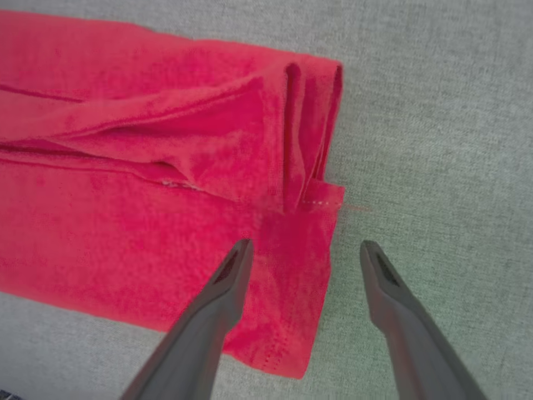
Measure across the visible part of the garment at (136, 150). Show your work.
Physical size ≈ 13.9 cm
Endpoints: (108, 317), (157, 33)
Size in the image = √((157 - 108)² + (317 - 33)²) = 288 px
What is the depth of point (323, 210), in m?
0.11
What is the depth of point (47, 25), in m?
0.12
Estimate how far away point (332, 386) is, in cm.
13.4
